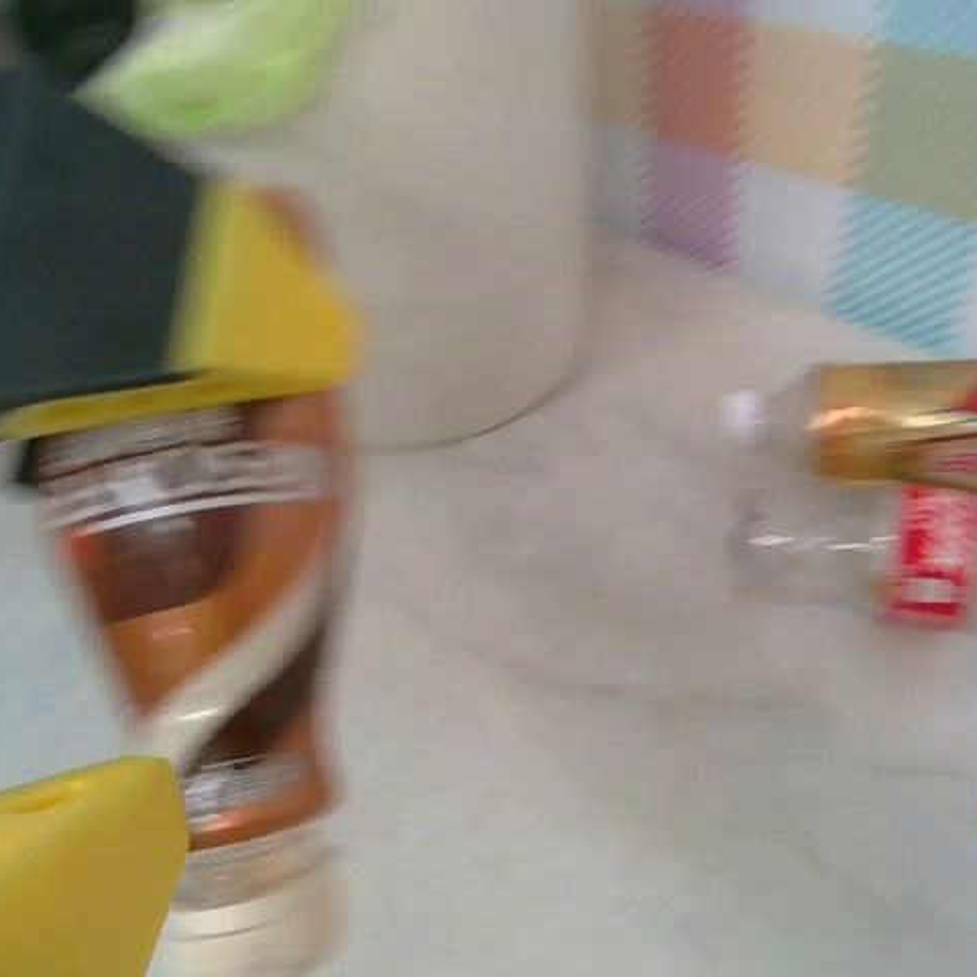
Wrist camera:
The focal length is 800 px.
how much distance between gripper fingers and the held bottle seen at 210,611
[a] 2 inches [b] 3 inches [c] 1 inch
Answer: [b]
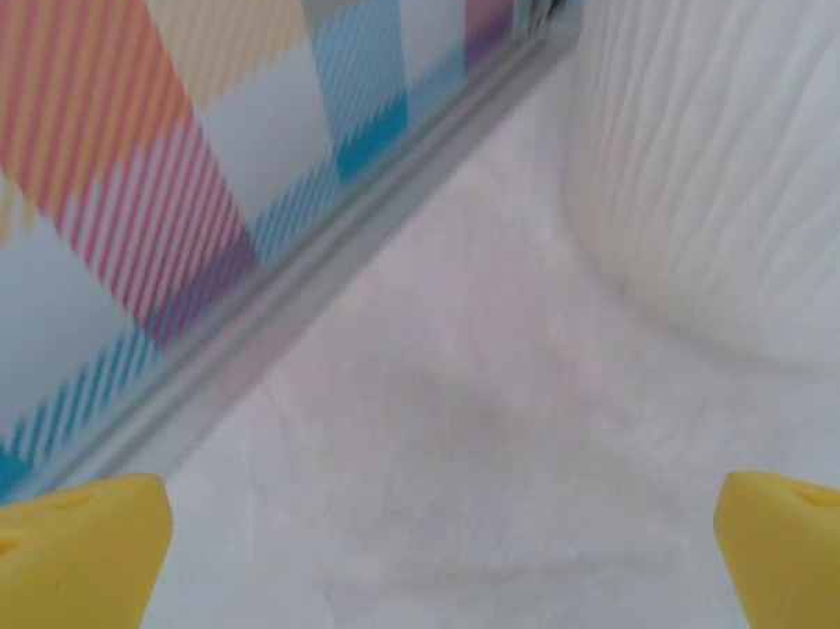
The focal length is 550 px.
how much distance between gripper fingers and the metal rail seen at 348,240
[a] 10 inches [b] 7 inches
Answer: [a]
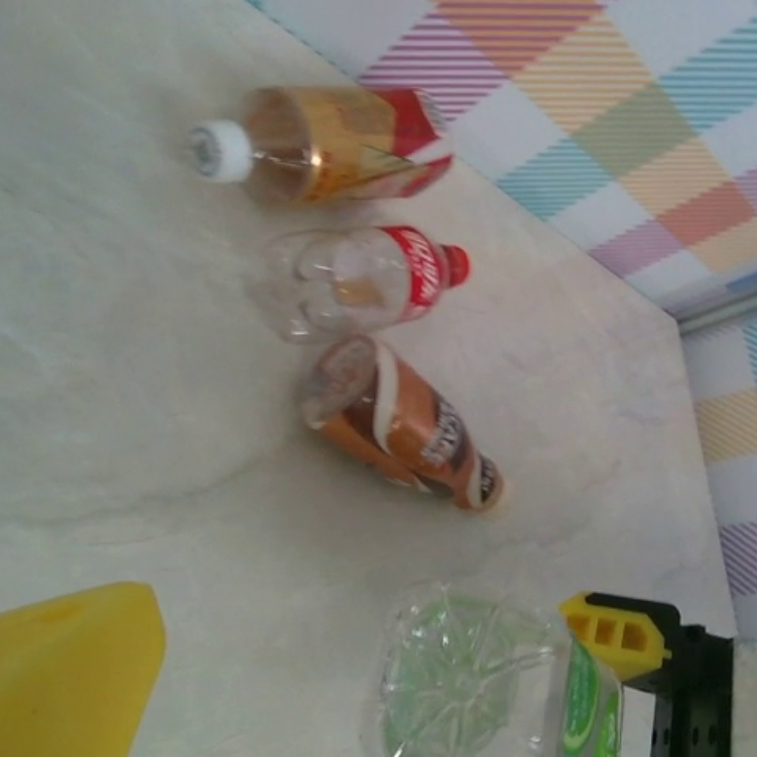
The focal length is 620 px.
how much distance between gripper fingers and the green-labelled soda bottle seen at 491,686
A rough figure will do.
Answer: 4 inches
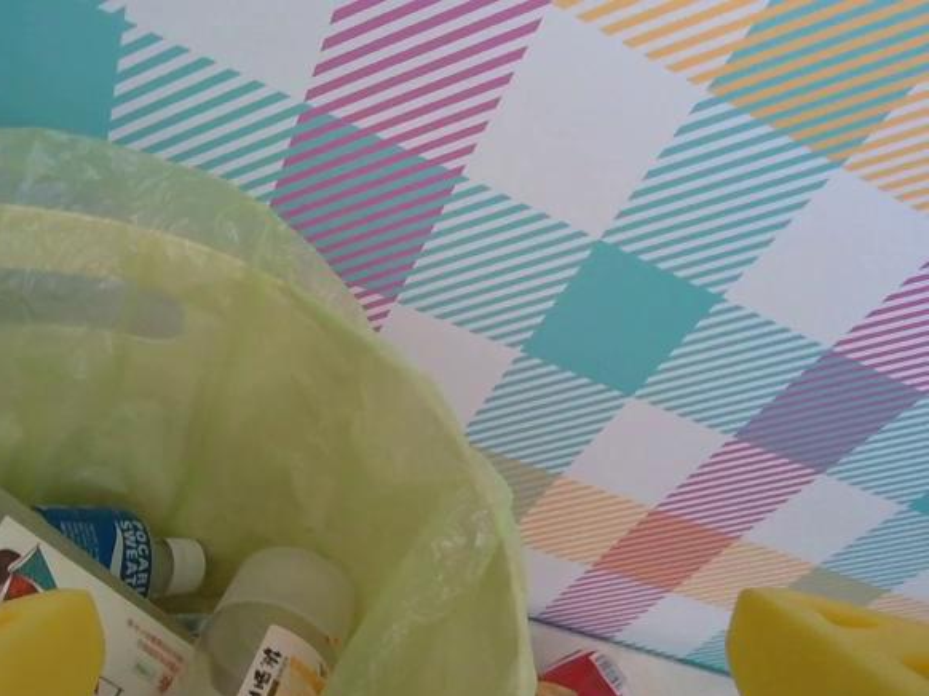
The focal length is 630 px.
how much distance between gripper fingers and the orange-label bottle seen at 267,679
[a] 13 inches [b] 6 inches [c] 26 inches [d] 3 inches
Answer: [b]
